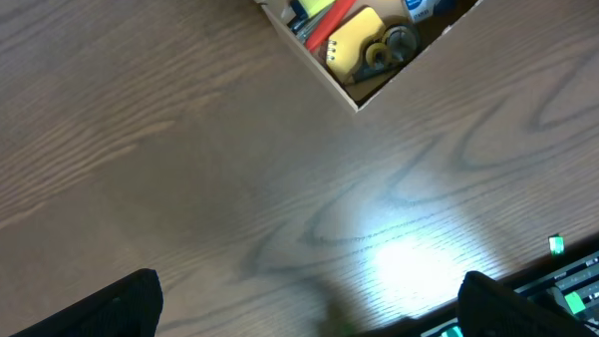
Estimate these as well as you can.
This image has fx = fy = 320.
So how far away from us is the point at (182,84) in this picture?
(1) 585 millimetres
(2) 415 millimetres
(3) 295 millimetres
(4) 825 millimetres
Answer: 2
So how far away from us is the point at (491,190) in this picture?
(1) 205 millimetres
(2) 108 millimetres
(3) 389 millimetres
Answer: 3
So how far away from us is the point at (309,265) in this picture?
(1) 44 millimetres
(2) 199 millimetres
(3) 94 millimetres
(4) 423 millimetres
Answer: 4
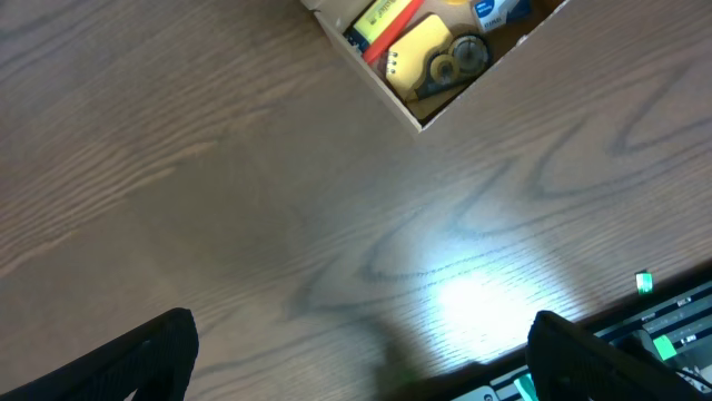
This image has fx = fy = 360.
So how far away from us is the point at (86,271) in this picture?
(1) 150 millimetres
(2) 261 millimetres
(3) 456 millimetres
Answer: 3
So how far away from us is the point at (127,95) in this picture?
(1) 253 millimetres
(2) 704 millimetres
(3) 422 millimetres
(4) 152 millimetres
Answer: 3
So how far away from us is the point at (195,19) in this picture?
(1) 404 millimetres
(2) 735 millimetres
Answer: 1
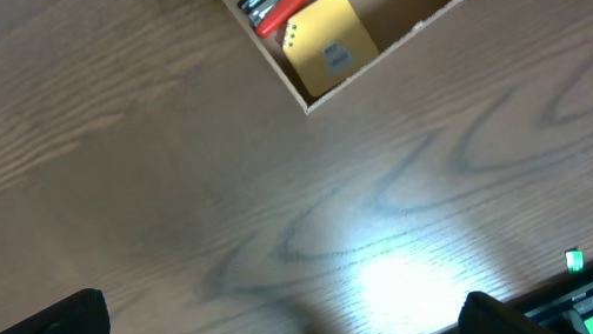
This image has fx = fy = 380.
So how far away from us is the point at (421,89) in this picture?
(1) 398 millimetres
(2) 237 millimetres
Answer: 1
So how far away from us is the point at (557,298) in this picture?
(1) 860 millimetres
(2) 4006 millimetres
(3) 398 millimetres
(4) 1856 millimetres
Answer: 3
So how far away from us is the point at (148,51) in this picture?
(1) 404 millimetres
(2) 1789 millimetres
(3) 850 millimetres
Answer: 1
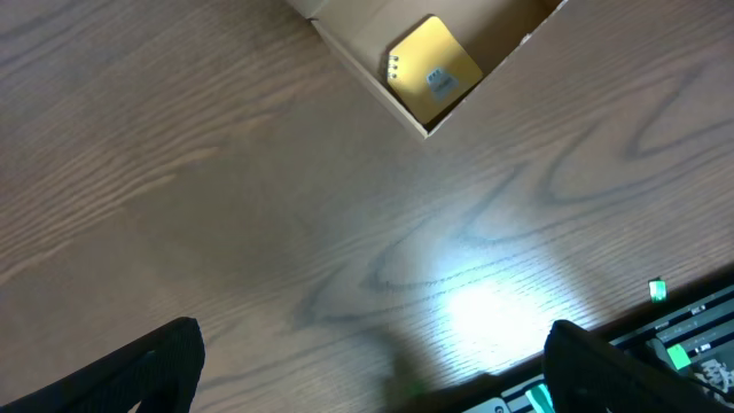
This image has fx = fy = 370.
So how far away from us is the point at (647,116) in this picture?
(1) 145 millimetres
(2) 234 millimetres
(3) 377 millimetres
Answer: 3
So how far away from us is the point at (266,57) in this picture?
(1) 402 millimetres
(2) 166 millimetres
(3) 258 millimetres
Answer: 1
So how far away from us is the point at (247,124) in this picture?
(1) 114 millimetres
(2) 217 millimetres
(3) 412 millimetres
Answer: 3
